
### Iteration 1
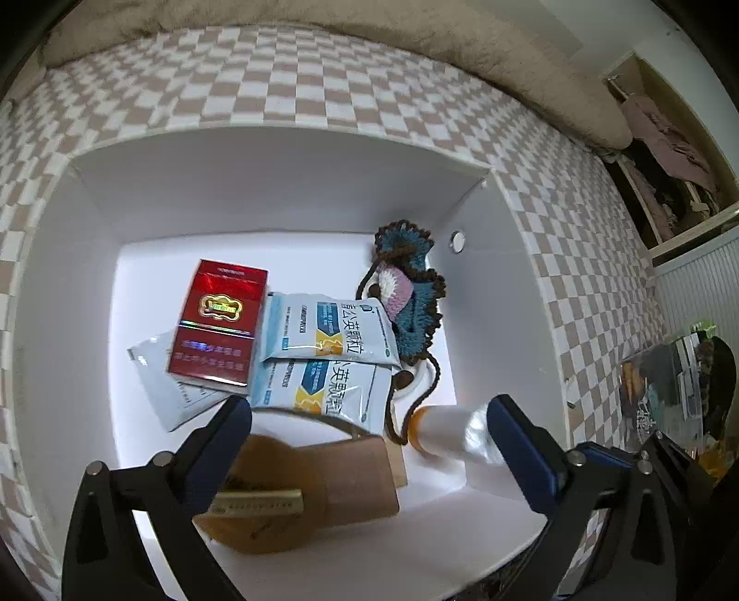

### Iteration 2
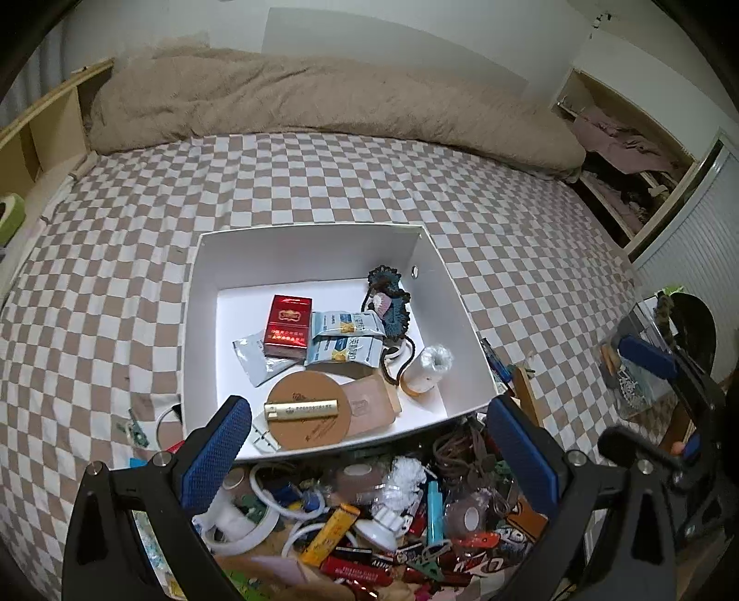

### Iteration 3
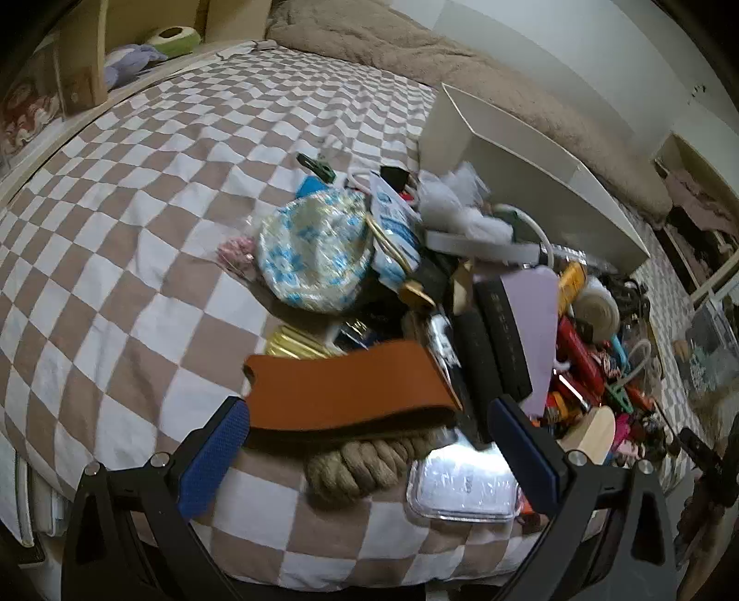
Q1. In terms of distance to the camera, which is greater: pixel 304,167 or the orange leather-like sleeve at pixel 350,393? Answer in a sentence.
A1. Comparing how far pixel 304,167 and the orange leather-like sleeve at pixel 350,393 are from the camera, the farther is pixel 304,167.

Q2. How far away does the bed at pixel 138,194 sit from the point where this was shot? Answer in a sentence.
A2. From the look of it, the bed at pixel 138,194 is 0.176 m from the camera.

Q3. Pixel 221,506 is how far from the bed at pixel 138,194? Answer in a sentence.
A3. The estimated distance from pixel 221,506 to the bed at pixel 138,194 is 0.253 m.

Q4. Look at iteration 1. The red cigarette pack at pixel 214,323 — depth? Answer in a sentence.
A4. The depth at the red cigarette pack at pixel 214,323 is 0.169 m.

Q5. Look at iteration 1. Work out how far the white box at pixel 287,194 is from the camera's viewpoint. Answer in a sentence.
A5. The range from the camera to the white box at pixel 287,194 is 0.185 m.

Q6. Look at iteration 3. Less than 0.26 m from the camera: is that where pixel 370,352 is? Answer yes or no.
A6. yes

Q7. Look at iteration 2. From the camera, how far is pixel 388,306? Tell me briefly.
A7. Pixel 388,306 has a depth from the camera of 0.406 m.

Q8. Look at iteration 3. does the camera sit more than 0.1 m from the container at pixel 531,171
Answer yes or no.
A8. yes

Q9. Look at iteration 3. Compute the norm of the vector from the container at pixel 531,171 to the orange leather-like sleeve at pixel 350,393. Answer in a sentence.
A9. The actual distance between the container at pixel 531,171 and the orange leather-like sleeve at pixel 350,393 is close to 0.234 m.

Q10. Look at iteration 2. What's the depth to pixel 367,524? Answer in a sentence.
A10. Relative to the camera, pixel 367,524 sits at a depth of 0.218 m.

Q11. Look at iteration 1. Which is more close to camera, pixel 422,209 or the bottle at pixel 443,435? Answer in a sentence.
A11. In the depth comparison of pixel 422,209 and the bottle at pixel 443,435, the closer one is the bottle at pixel 443,435.

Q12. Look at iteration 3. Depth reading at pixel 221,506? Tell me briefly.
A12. The distance from the camera to pixel 221,506 is 0.104 m.

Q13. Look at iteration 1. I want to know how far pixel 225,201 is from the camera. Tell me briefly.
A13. Pixel 225,201 sits 0.174 m from the camera.

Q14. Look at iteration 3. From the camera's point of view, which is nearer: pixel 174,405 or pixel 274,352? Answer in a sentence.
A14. Of pixel 174,405 and pixel 274,352, nearest the camera position is pixel 174,405.

